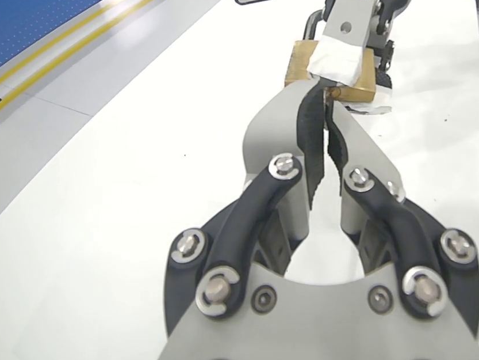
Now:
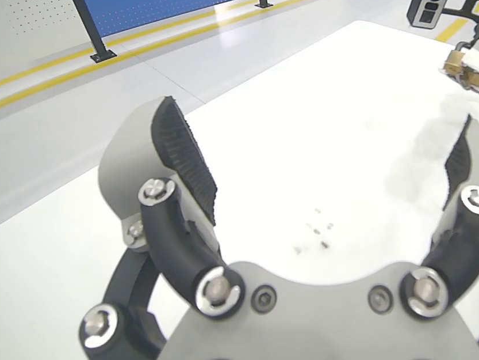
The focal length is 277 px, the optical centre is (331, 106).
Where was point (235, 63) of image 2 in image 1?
[141, 65]
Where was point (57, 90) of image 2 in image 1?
out of view
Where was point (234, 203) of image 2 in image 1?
[97, 300]
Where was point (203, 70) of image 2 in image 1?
[105, 85]
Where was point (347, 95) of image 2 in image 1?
[232, 92]
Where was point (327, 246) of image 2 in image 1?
hidden
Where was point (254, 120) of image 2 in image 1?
[113, 166]
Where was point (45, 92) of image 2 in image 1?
out of view
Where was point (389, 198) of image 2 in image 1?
hidden
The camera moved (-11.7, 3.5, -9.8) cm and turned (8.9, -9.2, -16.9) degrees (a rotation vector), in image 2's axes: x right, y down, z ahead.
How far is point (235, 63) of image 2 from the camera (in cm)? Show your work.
Same point in image 1: (141, 65)
Lens distortion: too large to triangulate
Depth ≈ 186.5 cm
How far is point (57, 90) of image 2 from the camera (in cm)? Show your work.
Same point in image 1: out of view, so can't triangulate
Depth ≈ 151.2 cm
